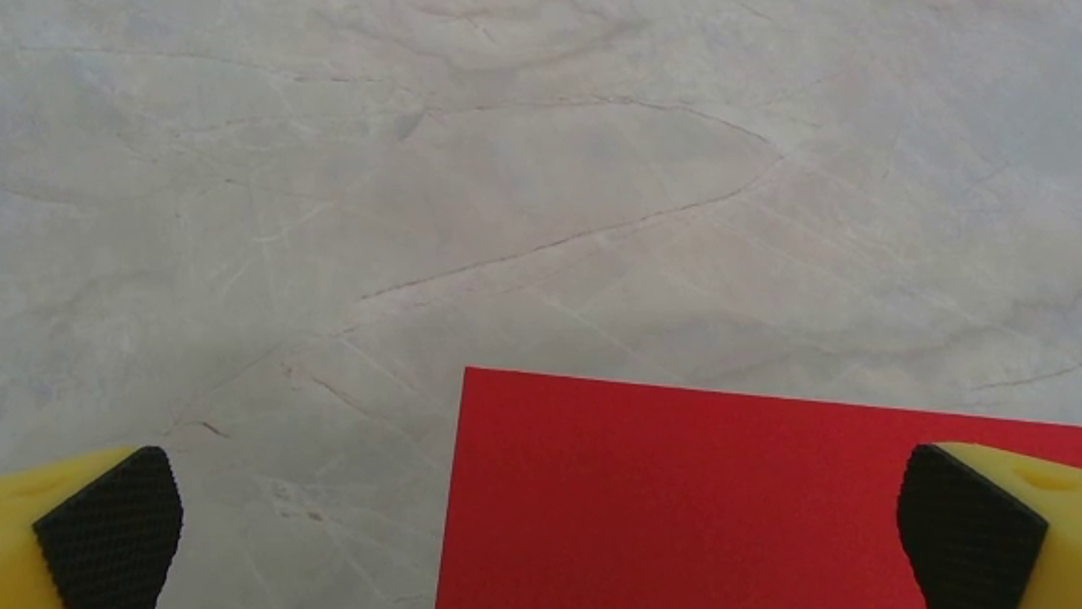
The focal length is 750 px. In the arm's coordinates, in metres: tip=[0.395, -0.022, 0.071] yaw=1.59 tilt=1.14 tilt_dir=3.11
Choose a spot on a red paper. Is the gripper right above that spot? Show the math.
Red paper: pixel (630, 519)
Spot straight below the gripper: (503, 585)
Error right in the image ≈ 0.024 m
Error up in the image ≈ 0.013 m
Image right, in the arm's axes = (cos(yaw), sin(yaw)) = (cos(1.59), sin(1.59)) = (-0.019, 1.000)
Image up, in the arm's axes = (-sin(yaw), cos(yaw)) = (-1.000, -0.019)
Move = error right × image right + error up × image up = 0.024 × (-0.019, 1.000) + 0.013 × (-1.000, -0.019) = (-0.013, 0.024) m
Goal = tip + move = (0.395, -0.022) + (-0.013, 0.024) = (0.382, 0.002) m
Distance to move = √((-0.013)² + 0.024²) = 0.027 m
Lined up (within 0.02 m)? 0.027 ≥ 0.02, so no
